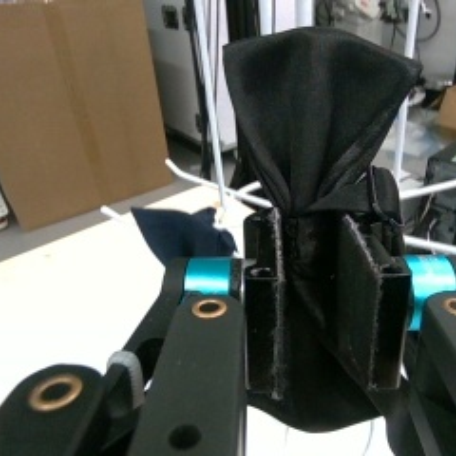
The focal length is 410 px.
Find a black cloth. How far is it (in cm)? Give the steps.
Position in the image: (320, 86)
Edges: (323, 29), (323, 430)
Apparent size = 430 - 29 = 401 px
True size: about 9.2 cm
Depth = focal length * true size / apparent size = 410 * 9.2 / 401 = 9.4 cm
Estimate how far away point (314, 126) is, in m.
0.095
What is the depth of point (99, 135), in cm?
187.6
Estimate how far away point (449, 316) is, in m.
0.067
